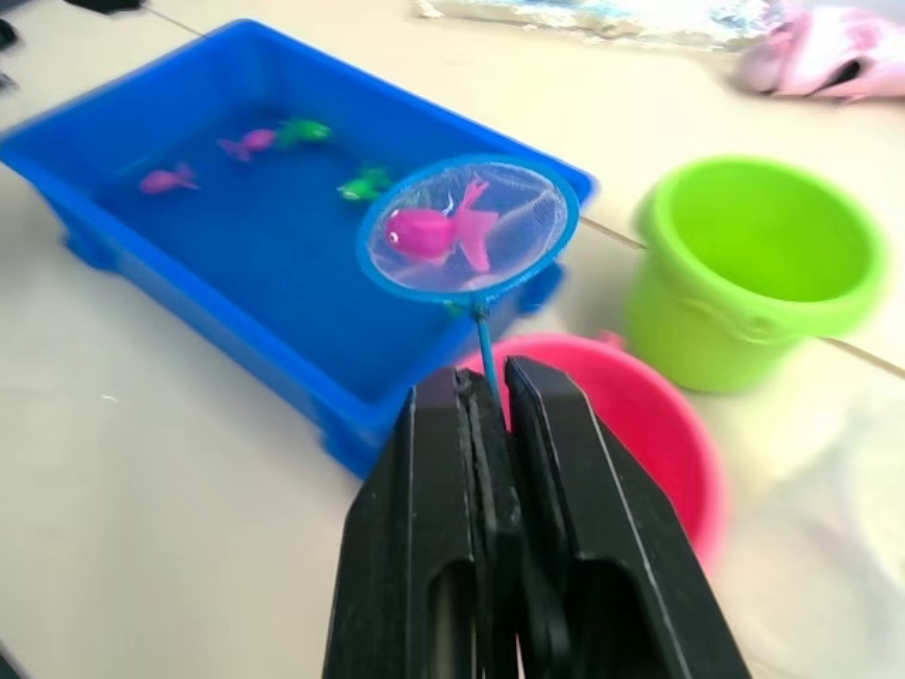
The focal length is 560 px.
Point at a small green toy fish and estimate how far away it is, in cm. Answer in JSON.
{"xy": [300, 130], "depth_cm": 41.0}
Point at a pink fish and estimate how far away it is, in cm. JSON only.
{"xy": [159, 183], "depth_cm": 38.2}
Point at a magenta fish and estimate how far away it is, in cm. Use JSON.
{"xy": [259, 140], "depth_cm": 41.0}
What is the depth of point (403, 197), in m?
0.206
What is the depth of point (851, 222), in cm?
26.5
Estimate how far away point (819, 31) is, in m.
0.473
